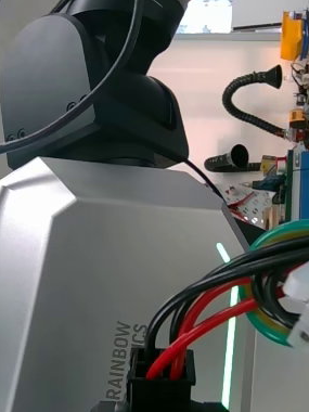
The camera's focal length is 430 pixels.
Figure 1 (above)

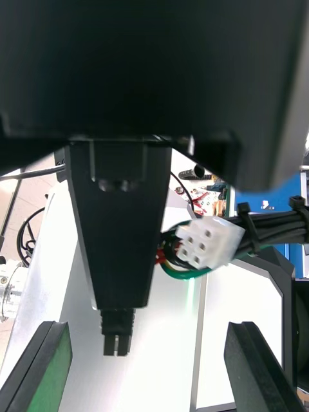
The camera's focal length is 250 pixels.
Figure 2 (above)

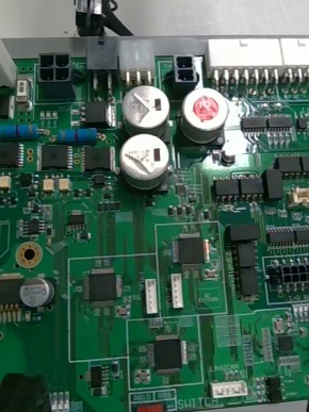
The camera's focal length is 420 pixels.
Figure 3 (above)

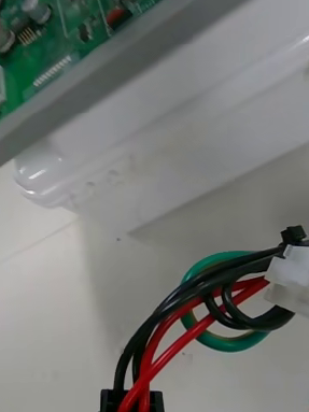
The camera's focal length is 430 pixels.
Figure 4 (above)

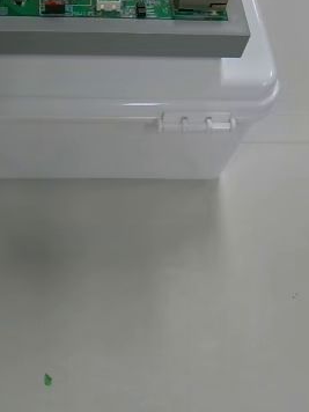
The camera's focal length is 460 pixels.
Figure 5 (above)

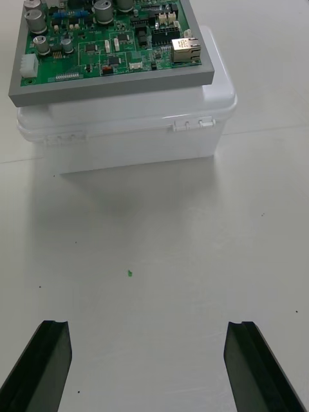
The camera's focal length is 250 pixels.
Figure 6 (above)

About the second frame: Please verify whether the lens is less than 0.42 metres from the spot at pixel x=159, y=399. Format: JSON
{"result": true}

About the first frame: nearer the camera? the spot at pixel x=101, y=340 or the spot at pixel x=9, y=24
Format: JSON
{"result": "spot at pixel x=101, y=340"}

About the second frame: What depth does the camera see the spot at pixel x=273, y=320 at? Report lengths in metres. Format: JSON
{"result_m": 0.251}

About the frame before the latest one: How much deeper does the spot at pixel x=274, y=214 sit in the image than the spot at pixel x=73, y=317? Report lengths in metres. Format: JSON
{"result_m": 0.071}

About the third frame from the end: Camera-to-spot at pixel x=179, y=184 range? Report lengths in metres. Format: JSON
{"result_m": 0.290}

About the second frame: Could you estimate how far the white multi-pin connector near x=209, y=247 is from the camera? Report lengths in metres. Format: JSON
{"result_m": 0.075}

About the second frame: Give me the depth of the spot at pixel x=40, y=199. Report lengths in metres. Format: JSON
{"result_m": 2.607}

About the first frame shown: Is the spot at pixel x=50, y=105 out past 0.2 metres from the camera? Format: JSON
{"result": true}

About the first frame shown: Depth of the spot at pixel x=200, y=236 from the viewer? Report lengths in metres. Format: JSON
{"result_m": 0.248}

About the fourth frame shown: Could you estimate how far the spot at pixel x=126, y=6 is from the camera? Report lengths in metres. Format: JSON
{"result_m": 0.185}

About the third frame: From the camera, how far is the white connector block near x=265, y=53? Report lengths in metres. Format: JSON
{"result_m": 0.169}

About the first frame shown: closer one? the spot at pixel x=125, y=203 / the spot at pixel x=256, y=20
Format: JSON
{"result": "spot at pixel x=125, y=203"}

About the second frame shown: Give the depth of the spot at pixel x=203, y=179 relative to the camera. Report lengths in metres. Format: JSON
{"result_m": 3.160}

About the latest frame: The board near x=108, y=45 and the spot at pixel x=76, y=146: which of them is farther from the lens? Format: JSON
{"result": "spot at pixel x=76, y=146"}

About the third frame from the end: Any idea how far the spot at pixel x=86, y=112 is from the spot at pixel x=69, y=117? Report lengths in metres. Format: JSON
{"result_m": 0.013}

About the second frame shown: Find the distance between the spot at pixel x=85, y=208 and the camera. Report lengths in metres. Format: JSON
{"result_m": 0.078}

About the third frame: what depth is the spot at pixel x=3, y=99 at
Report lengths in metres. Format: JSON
{"result_m": 0.169}

